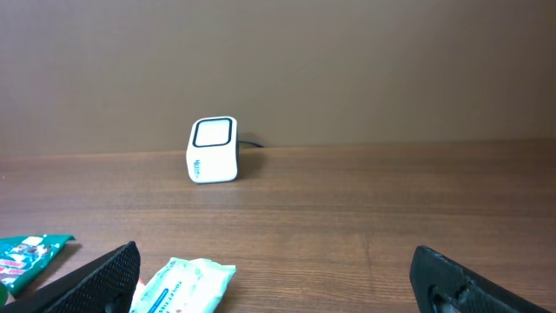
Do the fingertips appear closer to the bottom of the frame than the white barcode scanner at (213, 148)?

Yes.

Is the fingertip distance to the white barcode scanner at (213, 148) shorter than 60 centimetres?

Yes.

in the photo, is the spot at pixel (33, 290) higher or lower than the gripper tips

Lower.

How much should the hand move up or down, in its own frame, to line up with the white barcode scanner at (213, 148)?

Down 12.8 centimetres.

